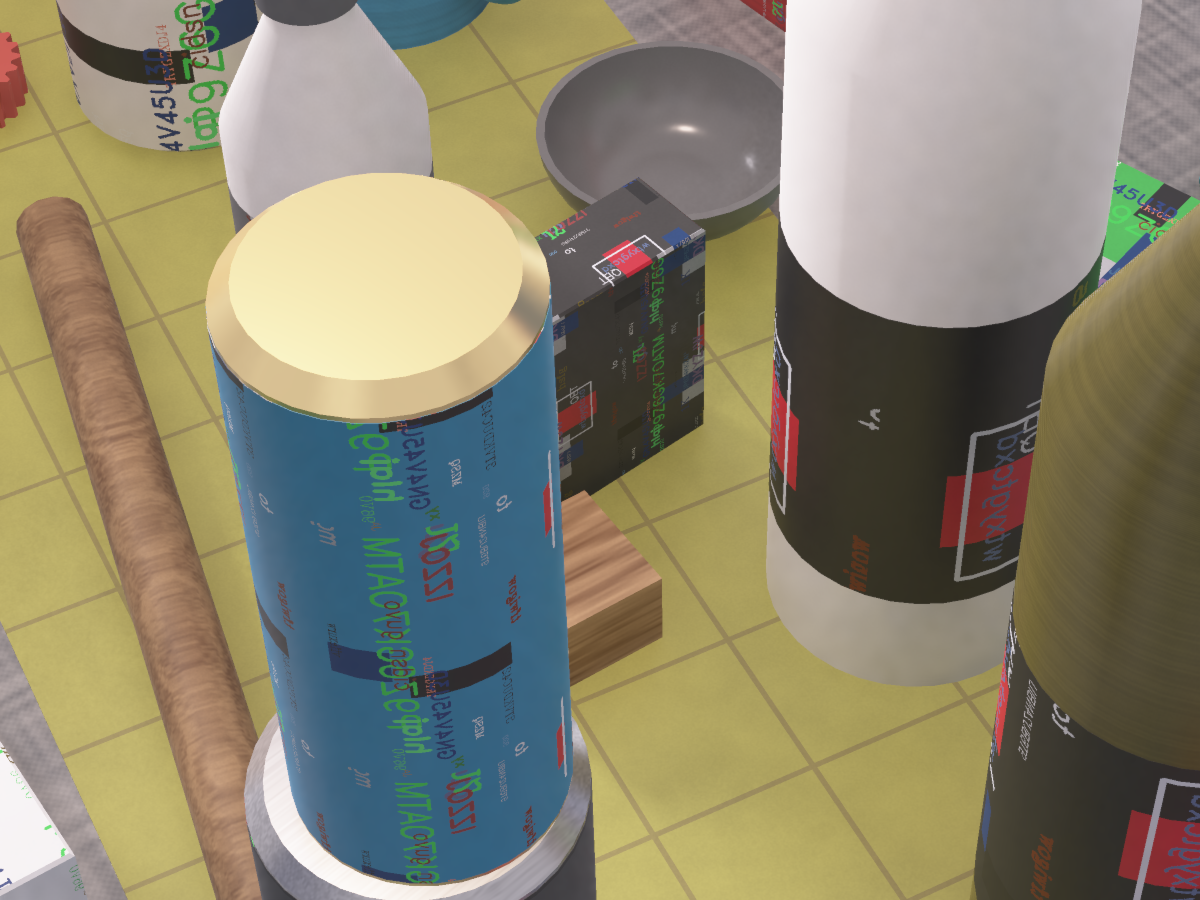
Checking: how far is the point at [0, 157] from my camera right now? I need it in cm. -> 100.8 centimeters.
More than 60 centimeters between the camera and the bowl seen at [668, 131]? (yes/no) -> Yes.
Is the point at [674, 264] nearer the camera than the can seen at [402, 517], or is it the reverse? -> The can seen at [402, 517].
